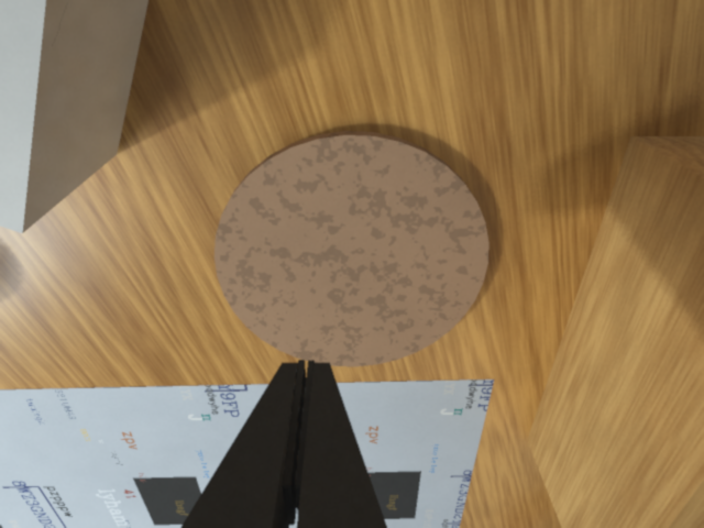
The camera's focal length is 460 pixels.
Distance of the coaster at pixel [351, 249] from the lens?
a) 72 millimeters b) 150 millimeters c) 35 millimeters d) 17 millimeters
b
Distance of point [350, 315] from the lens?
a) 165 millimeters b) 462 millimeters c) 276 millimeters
a
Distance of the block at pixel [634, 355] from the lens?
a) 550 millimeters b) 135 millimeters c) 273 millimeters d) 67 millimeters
b
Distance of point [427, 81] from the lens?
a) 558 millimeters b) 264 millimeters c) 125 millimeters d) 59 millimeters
c
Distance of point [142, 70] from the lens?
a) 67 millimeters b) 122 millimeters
b
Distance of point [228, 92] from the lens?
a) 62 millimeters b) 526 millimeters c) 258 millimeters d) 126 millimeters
d
